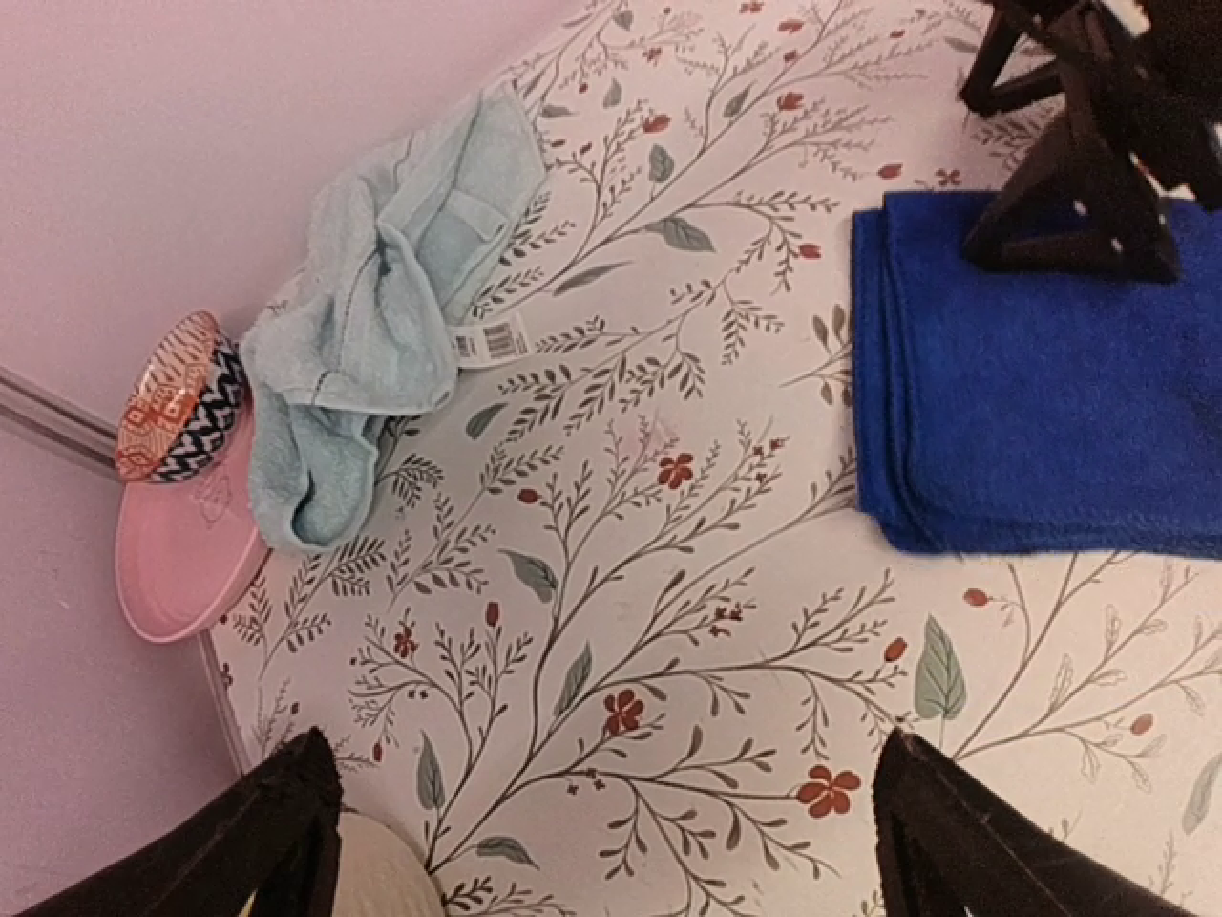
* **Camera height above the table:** 21.6 cm.
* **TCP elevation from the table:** 11.9 cm.
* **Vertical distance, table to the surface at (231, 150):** 9.5 cm.
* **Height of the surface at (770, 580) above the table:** 0.0 cm.
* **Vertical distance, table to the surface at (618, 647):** 0.0 cm.
